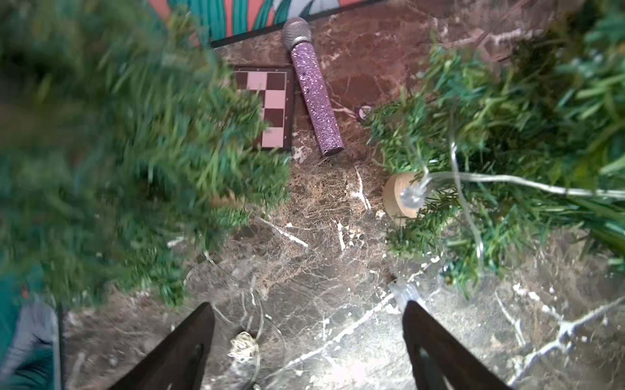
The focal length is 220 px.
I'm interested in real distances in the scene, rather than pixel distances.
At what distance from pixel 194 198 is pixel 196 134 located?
0.041 meters

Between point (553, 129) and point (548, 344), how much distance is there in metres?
0.358

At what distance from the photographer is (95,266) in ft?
0.425

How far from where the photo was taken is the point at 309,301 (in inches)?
12.63

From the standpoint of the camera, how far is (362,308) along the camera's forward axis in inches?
12.50

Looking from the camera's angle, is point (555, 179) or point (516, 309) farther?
point (516, 309)

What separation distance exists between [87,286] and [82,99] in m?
0.104

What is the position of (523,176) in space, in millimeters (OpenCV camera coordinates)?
(129, -7, 130)

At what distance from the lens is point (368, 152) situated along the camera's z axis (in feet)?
1.214

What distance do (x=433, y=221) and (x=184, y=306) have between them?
34.5cm

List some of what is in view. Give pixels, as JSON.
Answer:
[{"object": "string light", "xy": [507, 179]}]

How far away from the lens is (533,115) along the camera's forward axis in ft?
0.397

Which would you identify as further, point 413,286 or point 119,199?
point 413,286

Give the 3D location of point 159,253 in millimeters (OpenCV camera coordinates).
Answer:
(-131, 54, 195)

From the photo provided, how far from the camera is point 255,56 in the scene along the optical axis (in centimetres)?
41.5

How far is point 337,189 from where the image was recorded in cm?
35.7

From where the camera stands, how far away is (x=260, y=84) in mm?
367

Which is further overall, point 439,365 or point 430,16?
point 430,16
